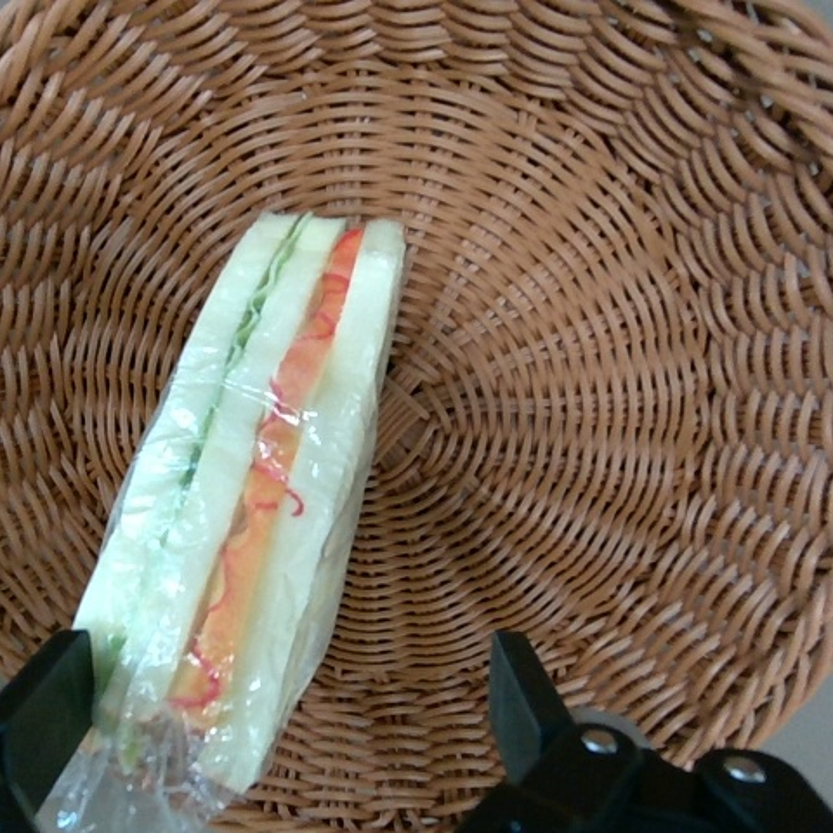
Q: The basket near x=639, y=417 is on the left or the right of the end effector? Tell me briefly.
A: Measured against the claw, the basket near x=639, y=417 lies right.
Q: In this picture, how far from the camera is the basket near x=639, y=417? Use a full sentence.
A: The estimated depth of the basket near x=639, y=417 from the camera is 217 millimetres.
Q: In the wrist camera, up or down from the end effector centerline, how far is the basket near x=639, y=417? Use a full sentence.
A: To line the gripper up with the basket near x=639, y=417 in its own frame, it must move 45 millimetres up.
